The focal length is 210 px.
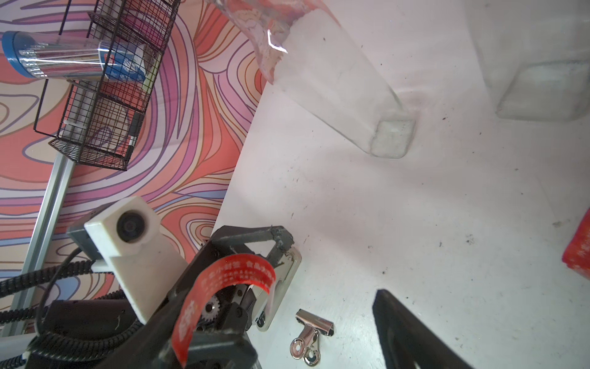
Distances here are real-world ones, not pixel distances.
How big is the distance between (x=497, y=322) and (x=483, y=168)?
0.409 ft

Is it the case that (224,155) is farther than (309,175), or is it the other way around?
(224,155)

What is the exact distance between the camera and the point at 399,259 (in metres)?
0.234

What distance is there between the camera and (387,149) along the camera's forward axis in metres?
0.280

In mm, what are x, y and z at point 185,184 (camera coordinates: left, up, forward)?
(302, -2, 631)

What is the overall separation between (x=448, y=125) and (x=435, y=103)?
0.109 feet

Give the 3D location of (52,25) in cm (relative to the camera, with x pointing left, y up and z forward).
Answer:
(45.0, 28.7, 40.1)

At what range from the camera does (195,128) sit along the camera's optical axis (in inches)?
23.90

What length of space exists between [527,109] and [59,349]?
42.9 cm

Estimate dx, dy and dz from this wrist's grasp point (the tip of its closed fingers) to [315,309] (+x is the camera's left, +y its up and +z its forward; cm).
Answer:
(-4.4, -12.0, 20.7)

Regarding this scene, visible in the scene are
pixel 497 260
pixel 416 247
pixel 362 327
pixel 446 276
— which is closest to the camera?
pixel 497 260

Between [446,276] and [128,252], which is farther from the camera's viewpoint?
[446,276]

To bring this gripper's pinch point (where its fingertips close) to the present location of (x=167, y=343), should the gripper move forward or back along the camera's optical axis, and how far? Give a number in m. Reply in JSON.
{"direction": "back", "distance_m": 0.019}

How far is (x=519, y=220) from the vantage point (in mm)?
173

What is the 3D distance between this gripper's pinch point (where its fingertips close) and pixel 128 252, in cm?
12.3

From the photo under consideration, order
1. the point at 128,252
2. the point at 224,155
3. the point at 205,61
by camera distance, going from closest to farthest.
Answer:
the point at 128,252
the point at 205,61
the point at 224,155

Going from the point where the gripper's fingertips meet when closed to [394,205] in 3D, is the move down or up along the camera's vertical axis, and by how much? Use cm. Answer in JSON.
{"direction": "up", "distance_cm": 2.6}

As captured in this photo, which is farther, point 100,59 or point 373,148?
point 100,59

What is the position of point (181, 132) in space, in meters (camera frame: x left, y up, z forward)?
(0.294, 0.137, 0.590)

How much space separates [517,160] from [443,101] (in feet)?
0.309

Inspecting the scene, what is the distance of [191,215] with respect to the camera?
66.3 centimetres

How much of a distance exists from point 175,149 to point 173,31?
0.917 ft

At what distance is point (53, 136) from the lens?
1.381ft

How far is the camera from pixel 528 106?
18.7 cm

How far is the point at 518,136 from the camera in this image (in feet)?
0.612

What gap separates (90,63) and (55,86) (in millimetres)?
114

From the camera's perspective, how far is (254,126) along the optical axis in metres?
0.623
